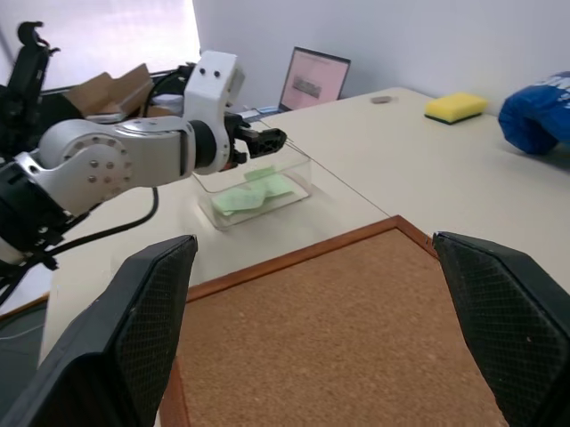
Depth-wise, how much farther is point (389, 381) than point (522, 344) in mm? Number only. -> 186
depth of point (103, 154)
Give it in mm. Number only. -> 262
Ranking point (302, 263) and point (386, 314) by distance from the camera, which comes out farther? -> point (302, 263)
Next: depth of point (223, 115) minus depth of point (240, 408). Give it in mm. Number only. -> 137
